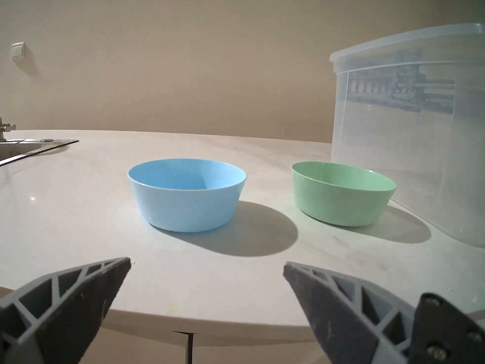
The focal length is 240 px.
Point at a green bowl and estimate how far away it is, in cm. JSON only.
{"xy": [344, 195], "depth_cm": 22.3}
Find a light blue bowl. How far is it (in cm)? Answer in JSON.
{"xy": [183, 195], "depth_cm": 19.1}
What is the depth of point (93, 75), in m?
1.078
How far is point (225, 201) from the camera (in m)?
0.213
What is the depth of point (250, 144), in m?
0.730
